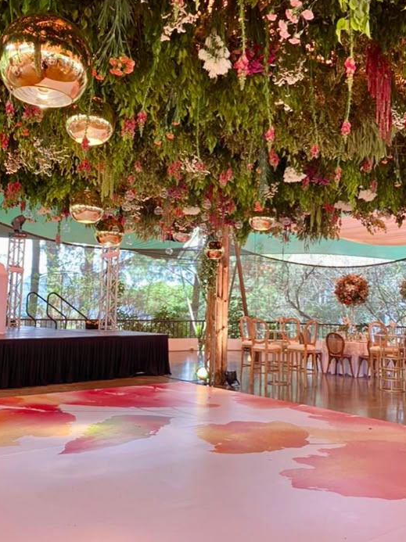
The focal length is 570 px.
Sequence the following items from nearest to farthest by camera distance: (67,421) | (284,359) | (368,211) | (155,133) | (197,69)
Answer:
(197,69)
(155,133)
(67,421)
(368,211)
(284,359)

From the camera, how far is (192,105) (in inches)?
164

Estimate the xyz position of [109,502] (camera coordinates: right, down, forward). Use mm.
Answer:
(-583, 1452, 3651)

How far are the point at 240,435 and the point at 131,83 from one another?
348cm

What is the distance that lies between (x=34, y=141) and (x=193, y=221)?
4.47 m

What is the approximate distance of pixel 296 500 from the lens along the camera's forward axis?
371cm

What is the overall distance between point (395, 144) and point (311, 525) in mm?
3876

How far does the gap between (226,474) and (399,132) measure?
341 cm

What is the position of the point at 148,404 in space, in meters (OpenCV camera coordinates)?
(-0.70, 1.70, 7.34)

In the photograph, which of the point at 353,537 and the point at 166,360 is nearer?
the point at 353,537

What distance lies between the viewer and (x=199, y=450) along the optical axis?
16.3 ft

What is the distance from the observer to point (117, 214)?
8.84 meters

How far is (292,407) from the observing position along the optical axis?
7178mm

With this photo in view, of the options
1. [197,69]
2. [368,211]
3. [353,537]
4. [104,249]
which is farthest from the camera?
[104,249]

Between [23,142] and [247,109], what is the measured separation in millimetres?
2265

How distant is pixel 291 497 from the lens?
376 cm

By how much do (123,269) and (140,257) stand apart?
634 millimetres

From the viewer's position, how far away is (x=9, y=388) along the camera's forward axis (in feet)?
28.2

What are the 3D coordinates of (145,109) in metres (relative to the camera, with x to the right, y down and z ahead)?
(-0.42, -1.18, 4.10)

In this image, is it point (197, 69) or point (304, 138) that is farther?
point (304, 138)

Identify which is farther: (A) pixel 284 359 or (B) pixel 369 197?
(A) pixel 284 359

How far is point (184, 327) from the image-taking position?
16.8 metres

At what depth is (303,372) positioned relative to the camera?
10.4 meters
